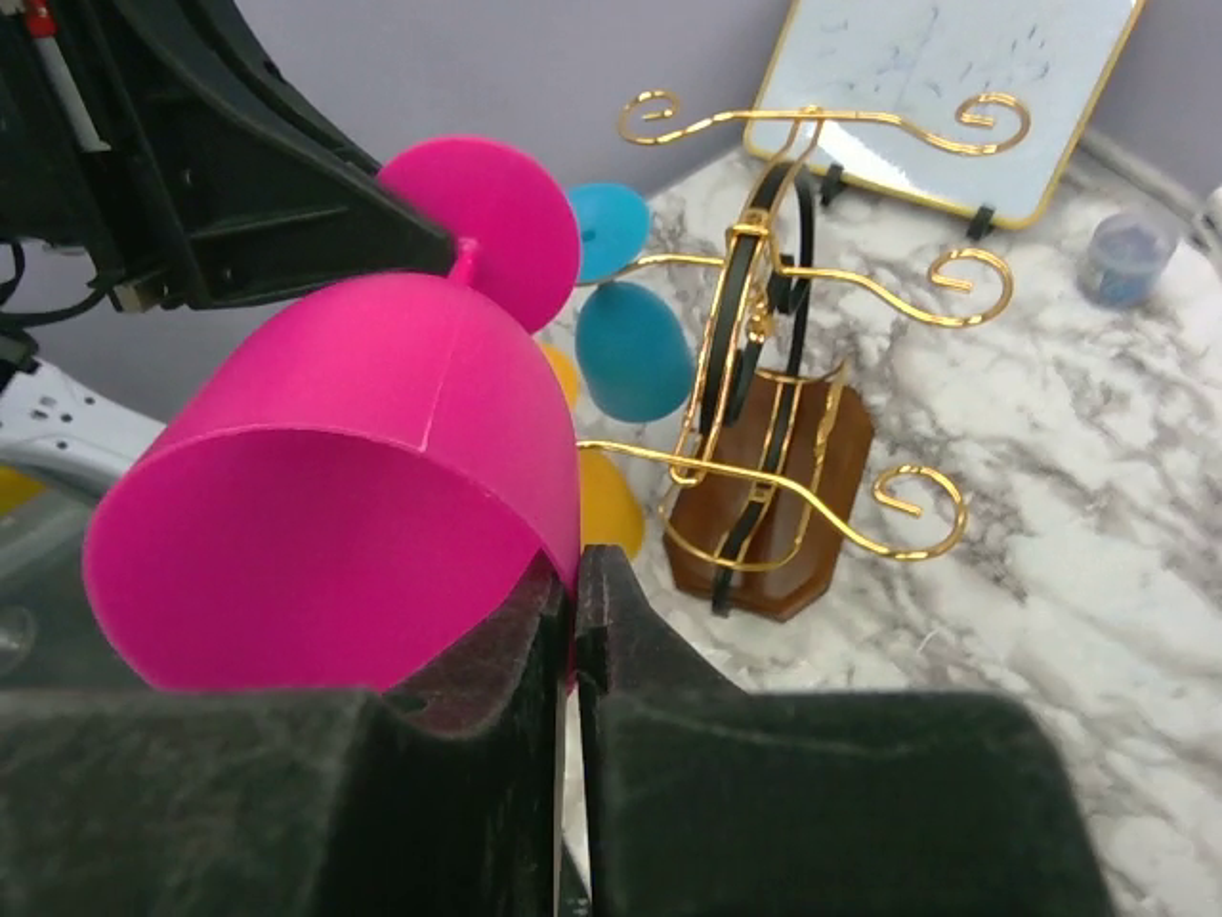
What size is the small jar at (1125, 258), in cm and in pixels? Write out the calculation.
Actual size ≈ 7.5 cm
Edges: (1103, 304), (1146, 217)
Size in pixels = sqrt((1146 - 1103)^2 + (304 - 217)^2) = 97 px
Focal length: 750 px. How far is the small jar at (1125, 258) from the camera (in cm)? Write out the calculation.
Depth = focal length * actual size / size in pixels = 750 * 7.5 / 97 = 58.0 cm
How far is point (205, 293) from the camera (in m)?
0.235
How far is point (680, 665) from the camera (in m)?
0.085
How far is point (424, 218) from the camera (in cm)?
23.7
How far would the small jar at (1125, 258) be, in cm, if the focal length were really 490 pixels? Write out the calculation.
Depth = focal length * actual size / size in pixels = 490 * 7.5 / 97 = 37.9 cm
